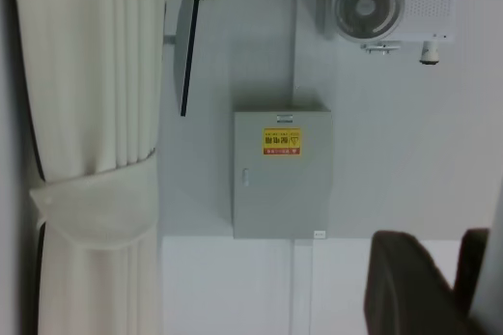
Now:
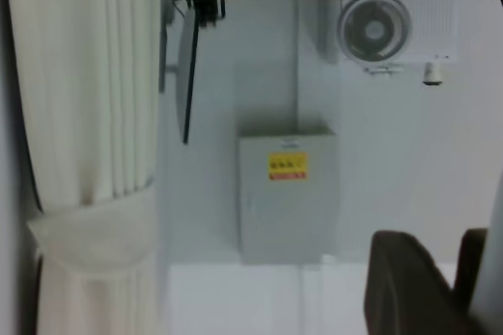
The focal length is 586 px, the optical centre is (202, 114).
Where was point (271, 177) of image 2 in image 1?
[266, 152]
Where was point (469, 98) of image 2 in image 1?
[465, 77]
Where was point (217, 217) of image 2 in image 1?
[210, 191]
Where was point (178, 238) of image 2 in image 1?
[170, 211]
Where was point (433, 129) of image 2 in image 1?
[428, 108]
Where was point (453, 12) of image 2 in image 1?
out of view
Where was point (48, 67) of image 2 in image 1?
[52, 32]
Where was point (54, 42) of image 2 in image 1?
[59, 7]
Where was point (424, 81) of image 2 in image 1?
[421, 60]
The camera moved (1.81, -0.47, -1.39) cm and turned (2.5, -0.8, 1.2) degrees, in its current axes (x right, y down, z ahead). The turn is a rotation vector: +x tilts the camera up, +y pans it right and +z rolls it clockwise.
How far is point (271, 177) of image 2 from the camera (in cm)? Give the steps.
In image 1: (266, 152)
Lens distortion: small
With the camera's turn undone = (266, 152) rotated by (-2.5, 0.8, -1.2) degrees = (276, 176)
Parallax in x = 276 - 271 = 5 px, too small to triangulate
Estimated depth ≈ 318.6 cm
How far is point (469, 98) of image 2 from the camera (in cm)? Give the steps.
In image 1: (465, 77)
Lens distortion: small
With the camera's turn undone = (465, 77) rotated by (-2.5, 0.8, -1.2) degrees = (474, 97)
Parallax in x = 474 - 469 = 5 px, too small to triangulate
Estimated depth ≈ 310.0 cm
